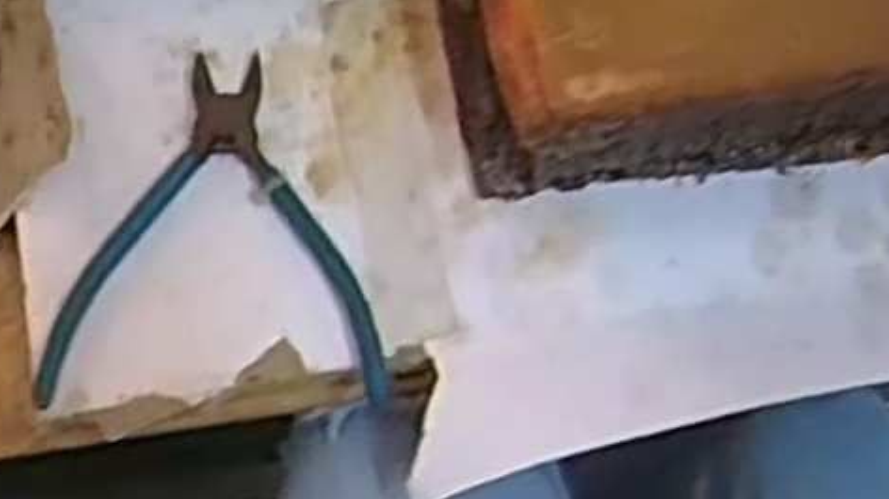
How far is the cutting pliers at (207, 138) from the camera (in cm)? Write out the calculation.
Opposite edges: (34, 379), (391, 379)
Physical size across the line of sight: about 13.5 cm
Apparent size = 391 - 34 = 357 px
Focal length: about 1450 px
Distance from the camera = focal length * physical size / apparent size = 1450 * 13.5 / 357 = 54.8 cm
